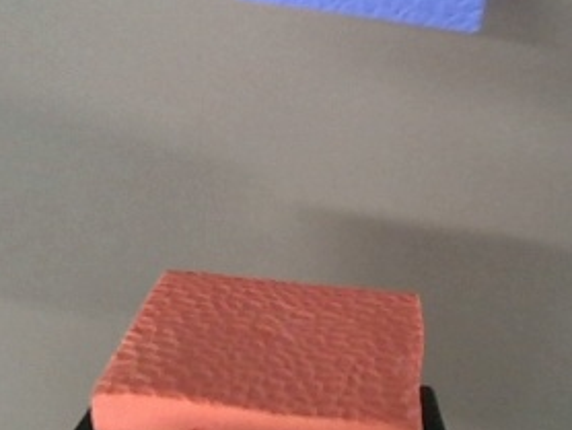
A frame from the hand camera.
1. Find the real distance, not the image one, between pixel 46,334 and pixel 410,202.
A) 4.3 cm
B) 26.4 cm
C) 7.8 cm
D) 14.4 cm
D
2. Find the distance between pixel 503,231 and the camera.
A) 12.5 cm
B) 55.7 cm
C) 26.4 cm
D) 117.6 cm
C
3. What is the distance between the camera and pixel 46,334?
A) 46.0 cm
B) 30.3 cm
C) 19.9 cm
B
4. Find the real distance, not the image one, between pixel 79,319 and pixel 474,418.
A) 30.1 cm
B) 14.8 cm
B
5. What's the camera's distance to pixel 79,319?
A) 42.2 cm
B) 21.1 cm
C) 29.9 cm
C
6. From the camera, how far is pixel 124,254?
A) 28.6 cm
B) 42.3 cm
A
7. Where along the depth axis is pixel 410,202, counting from the camera?
A) 61.0 cm
B) 40.2 cm
C) 26.5 cm
D) 17.4 cm
C
8. What distance separates pixel 210,219 from the camera?
A) 27.7 cm
B) 44.3 cm
A
